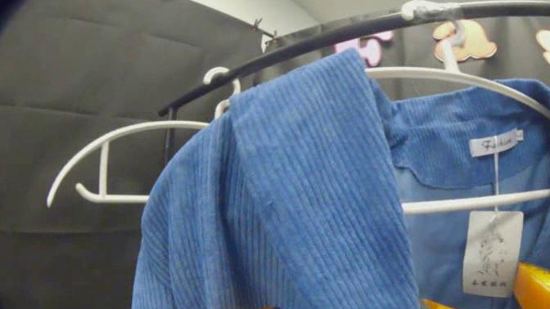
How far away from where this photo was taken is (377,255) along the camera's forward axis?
3.76 inches

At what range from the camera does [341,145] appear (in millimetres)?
113

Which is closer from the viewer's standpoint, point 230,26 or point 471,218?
point 471,218

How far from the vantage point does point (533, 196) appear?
0.389ft

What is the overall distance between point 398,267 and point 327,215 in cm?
4.1

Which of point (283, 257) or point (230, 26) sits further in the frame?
point (230, 26)

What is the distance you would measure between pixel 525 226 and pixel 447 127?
0.116m

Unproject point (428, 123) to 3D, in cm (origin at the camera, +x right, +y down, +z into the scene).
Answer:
(12.0, -3.1, 18.1)

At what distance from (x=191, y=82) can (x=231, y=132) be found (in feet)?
3.265

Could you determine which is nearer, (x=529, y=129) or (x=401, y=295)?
(x=401, y=295)

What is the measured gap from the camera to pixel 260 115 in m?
0.126

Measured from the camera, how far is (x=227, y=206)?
0.425 feet

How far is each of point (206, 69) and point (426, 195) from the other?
1.101 metres

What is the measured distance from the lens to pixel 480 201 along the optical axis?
0.433 feet

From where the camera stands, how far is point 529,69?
475 millimetres

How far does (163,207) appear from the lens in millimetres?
139

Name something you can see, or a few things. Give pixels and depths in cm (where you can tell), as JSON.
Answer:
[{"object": "paper tag", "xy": [493, 253], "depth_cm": 13.4}, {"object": "white hanger", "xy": [478, 85]}, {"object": "black rail", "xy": [331, 35], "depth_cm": 23.7}, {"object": "blue corduroy shirt", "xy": [298, 203], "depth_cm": 10.7}]

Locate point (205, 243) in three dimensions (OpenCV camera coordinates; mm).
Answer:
(-37, 48, 121)
